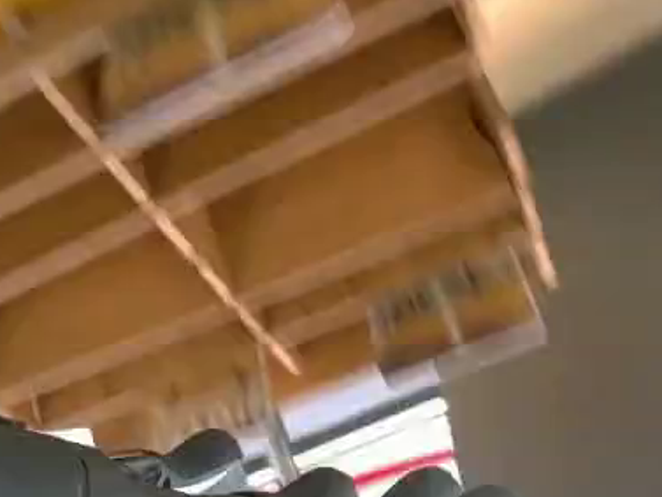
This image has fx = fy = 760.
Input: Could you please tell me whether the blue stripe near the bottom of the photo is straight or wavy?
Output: The stripe near the bottom is actually red rather than blue, and it looks roughly straight.
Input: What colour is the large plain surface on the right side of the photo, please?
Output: Brownish grey
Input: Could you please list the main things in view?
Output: There is a tilted shelf unit with compartments, some blurry clear-edged items on it, a plain surface beside it, a striped item below, and dark rounded gripper parts along the bottom edge.
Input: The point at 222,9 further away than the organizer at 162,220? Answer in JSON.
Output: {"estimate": false}
